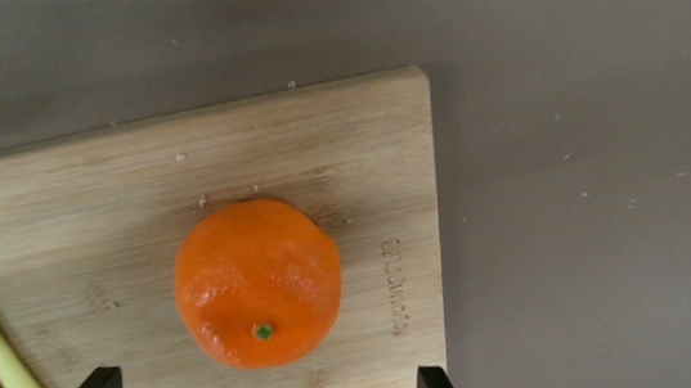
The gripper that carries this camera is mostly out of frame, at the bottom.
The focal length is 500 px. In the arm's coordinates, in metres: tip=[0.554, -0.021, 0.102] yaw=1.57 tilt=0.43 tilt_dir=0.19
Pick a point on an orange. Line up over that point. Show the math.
Orange: pixel (256, 267)
Going straight down, the gripper lands at: (267, 301)
Gap right in the image ~ -0.003 m
Gap up in the image ~ 0.013 m
Image right, in the arm's axes = (cos(yaw), sin(yaw)) = (cos(1.57), sin(1.57)) = (0.001, 1.000)
Image up, in the arm's axes = (-sin(yaw), cos(yaw)) = (-1.000, 0.001)
Move = gap right * image right + gap up * image up = -0.003 * (0.001, 1.000) + 0.013 * (-1.000, 0.001) = (-0.013, -0.003) m
Target = tip + move = (0.554, -0.021) + (-0.013, -0.003) = (0.541, -0.024) m
Distance to move = sqrt((-0.013)**2 + (-0.003)**2) = 0.013 m
Lined up already (within 0.02 m)? 0.013 < 0.02, so yes
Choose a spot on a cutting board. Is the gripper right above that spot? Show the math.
Cutting board: pixel (68, 229)
Going straight down, the gripper lands at: (267, 301)
Gap right in the image ~ -0.091 m
Gap up in the image ~ 0.005 m
Image right, in the arm's axes = (cos(yaw), sin(yaw)) = (cos(1.57), sin(1.57)) = (0.001, 1.000)
Image up, in the arm's axes = (-sin(yaw), cos(yaw)) = (-1.000, 0.001)
Move = gap right * image right + gap up * image up = -0.091 * (0.001, 1.000) + 0.005 * (-1.000, 0.001) = (-0.005, -0.091) m
Target = tip + move = (0.554, -0.021) + (-0.005, -0.091) = (0.549, -0.112) m
Distance to move = sqrt((-0.005)**2 + (-0.091)**2) = 0.091 m
Lined up (within 0.02 m)? 0.091 >= 0.02, so no
